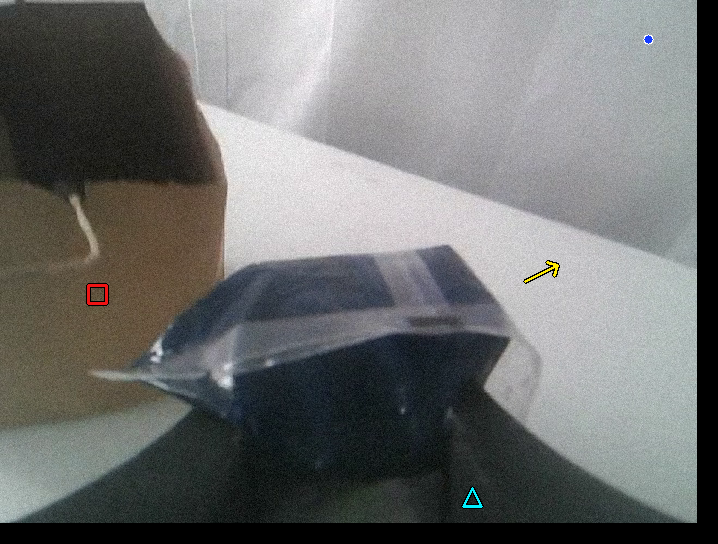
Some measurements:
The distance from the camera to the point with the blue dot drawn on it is 21.7 in.
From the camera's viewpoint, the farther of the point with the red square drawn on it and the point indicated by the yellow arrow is the point indicated by the yellow arrow.
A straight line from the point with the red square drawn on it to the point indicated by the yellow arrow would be 20.4 in long.
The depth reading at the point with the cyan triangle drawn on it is 3.1 in.
